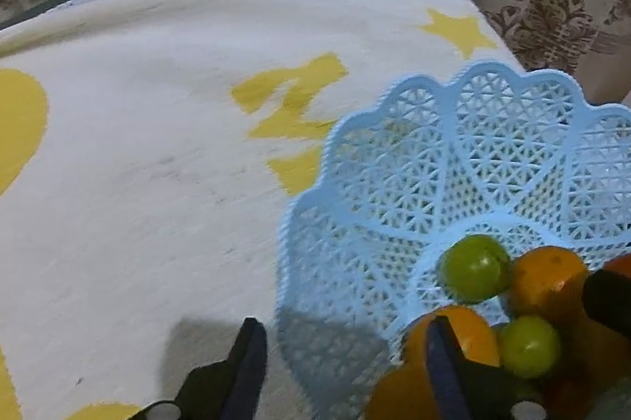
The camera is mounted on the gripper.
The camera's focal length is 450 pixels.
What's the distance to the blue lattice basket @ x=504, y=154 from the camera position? 22cm
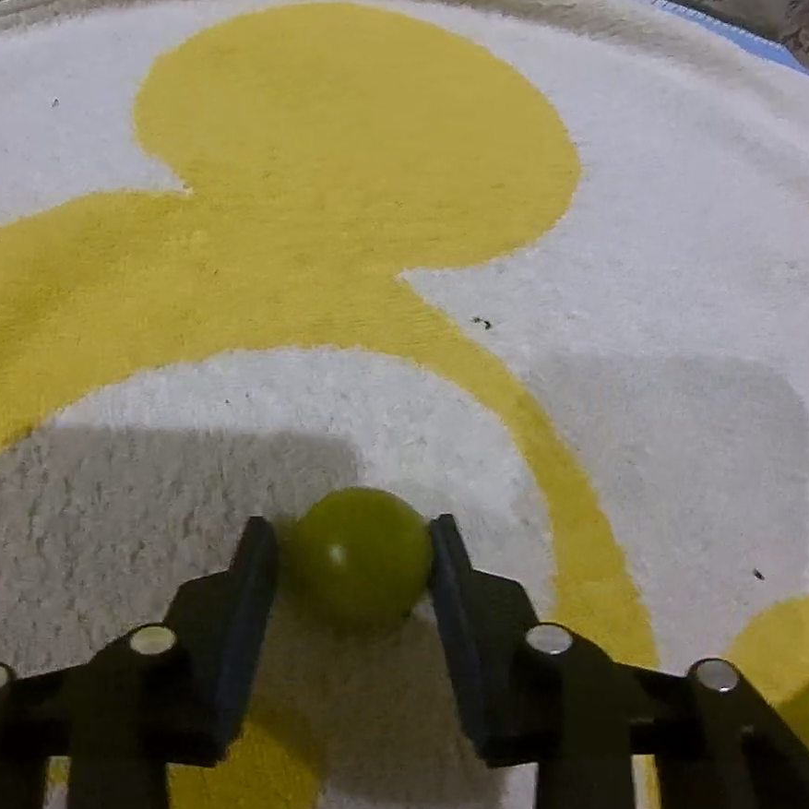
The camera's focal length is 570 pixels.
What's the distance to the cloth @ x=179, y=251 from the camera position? 14cm
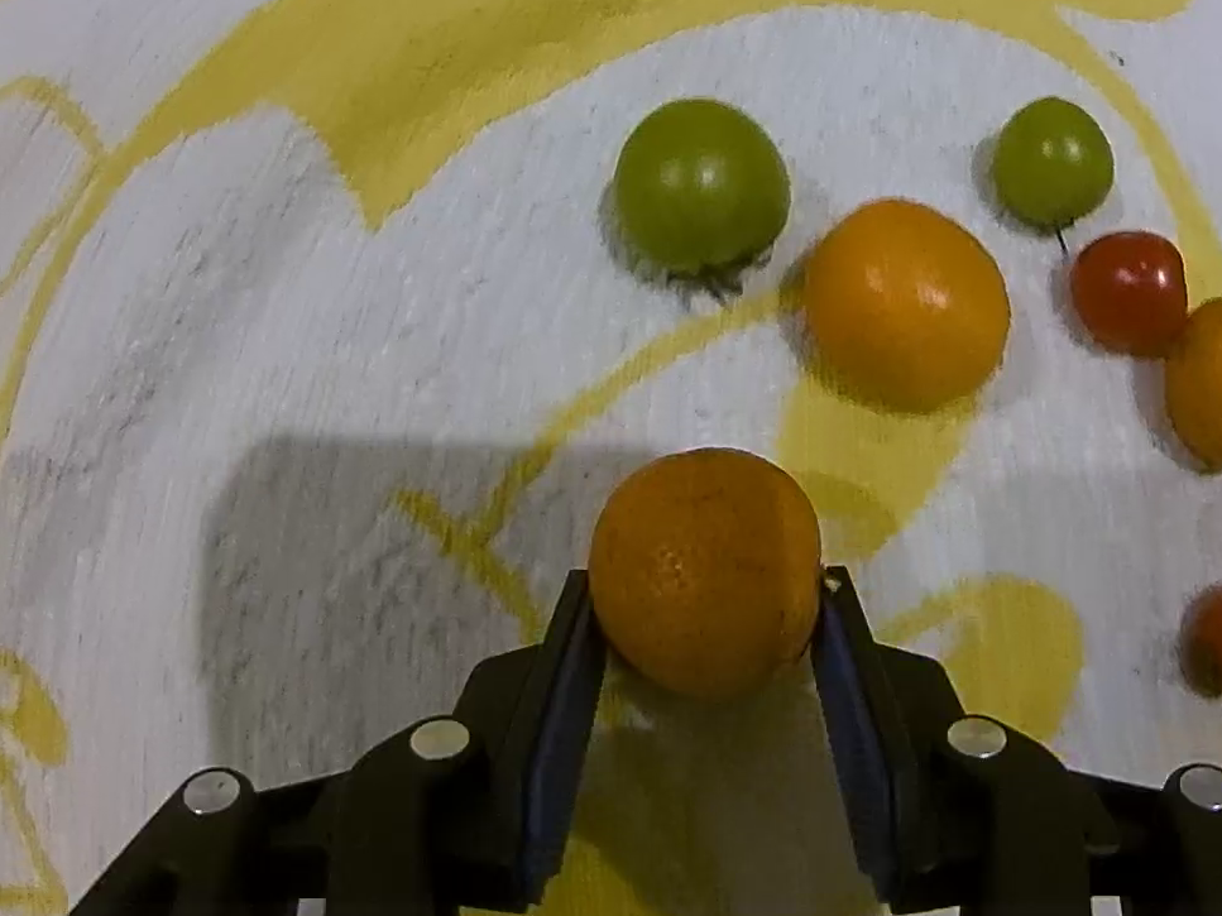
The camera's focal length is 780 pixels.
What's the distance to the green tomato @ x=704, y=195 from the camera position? 13cm
